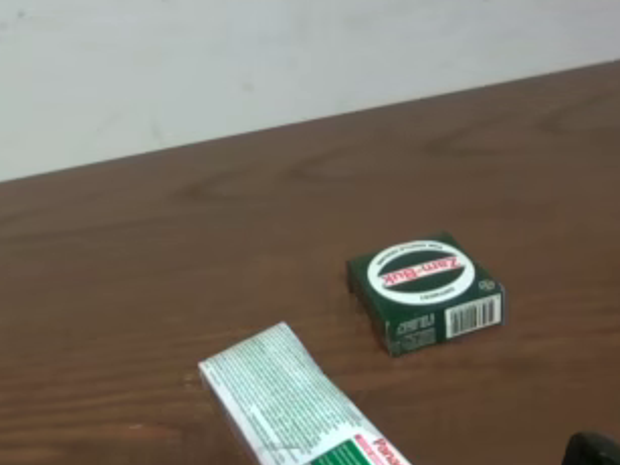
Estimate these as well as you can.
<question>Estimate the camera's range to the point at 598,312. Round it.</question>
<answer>0.36m</answer>
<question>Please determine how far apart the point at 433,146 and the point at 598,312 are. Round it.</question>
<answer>0.22m</answer>
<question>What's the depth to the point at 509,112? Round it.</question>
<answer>0.57m</answer>
